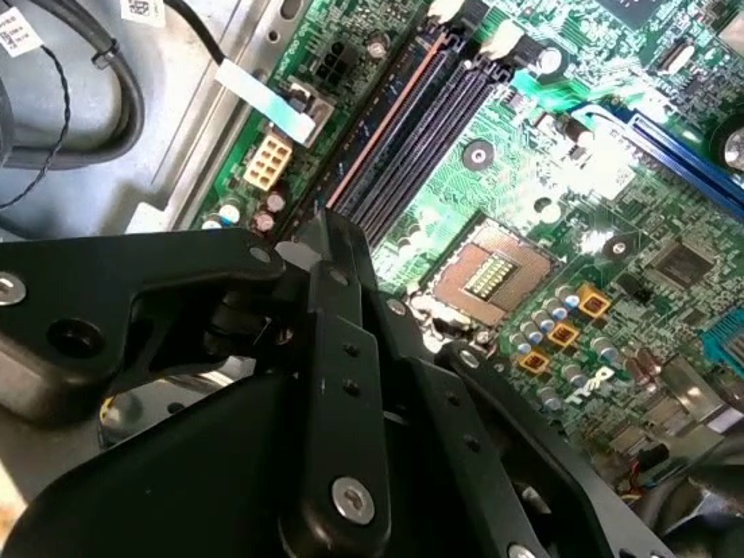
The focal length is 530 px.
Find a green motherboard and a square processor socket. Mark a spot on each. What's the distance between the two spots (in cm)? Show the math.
Green motherboard: pixel (553, 244), depth ≈ 21.7 cm
Square processor socket: pixel (484, 279), depth ≈ 22.4 cm
Offset in the image plane ≈ 3.0 cm
Depth offset = 22.4 - 21.7 = 0.7 cm
Total distance = √(offset in the image plane² + depth offset²) = √(3.0² + 0.7²) = 3.1 cm
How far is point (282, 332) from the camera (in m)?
0.110
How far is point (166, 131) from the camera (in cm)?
20.8
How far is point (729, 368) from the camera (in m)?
0.230
